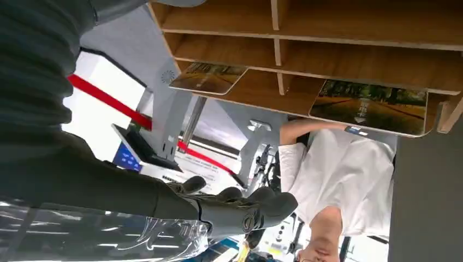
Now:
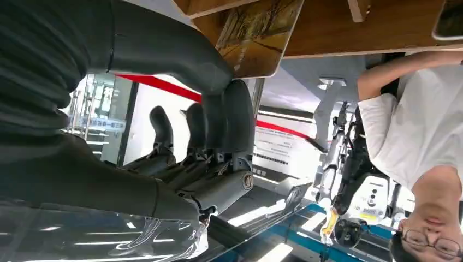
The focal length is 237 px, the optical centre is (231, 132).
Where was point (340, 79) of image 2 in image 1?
[267, 125]
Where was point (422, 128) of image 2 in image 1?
[321, 175]
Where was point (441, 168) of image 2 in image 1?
[331, 209]
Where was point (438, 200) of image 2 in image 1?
[326, 234]
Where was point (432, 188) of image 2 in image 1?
[323, 224]
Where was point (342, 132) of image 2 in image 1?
[262, 171]
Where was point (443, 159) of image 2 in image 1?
[332, 201]
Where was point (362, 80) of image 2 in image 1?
[284, 129]
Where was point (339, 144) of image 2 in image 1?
[259, 181]
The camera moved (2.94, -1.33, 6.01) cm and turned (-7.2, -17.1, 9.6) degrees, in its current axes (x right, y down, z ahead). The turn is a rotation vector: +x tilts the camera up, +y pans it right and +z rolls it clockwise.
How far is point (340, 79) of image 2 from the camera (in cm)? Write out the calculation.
Same point in image 1: (267, 125)
Lens distortion: small
Without the rotation = (267, 125) rotated by (7.2, 17.1, -9.6) degrees = (341, 80)
Parallax in x = 341 - 340 = 1 px, too small to triangulate
Estimated depth ≈ 326.7 cm
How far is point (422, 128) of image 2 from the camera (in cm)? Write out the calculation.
Same point in image 1: (321, 175)
Lens distortion: small
Without the rotation = (321, 175) rotated by (7.2, 17.1, -9.6) degrees = (418, 125)
Parallax in x = 418 - 422 = -4 px, too small to triangulate
Estimated depth ≈ 76.1 cm
